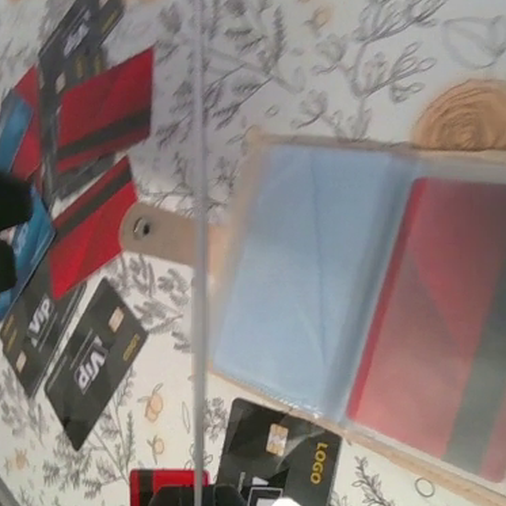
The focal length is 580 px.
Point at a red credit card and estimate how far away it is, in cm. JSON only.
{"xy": [489, 235], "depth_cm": 17.6}
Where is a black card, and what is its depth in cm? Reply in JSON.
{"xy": [109, 337], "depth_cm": 31.6}
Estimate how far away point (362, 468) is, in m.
0.20
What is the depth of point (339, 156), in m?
0.21
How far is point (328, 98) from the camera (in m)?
0.23
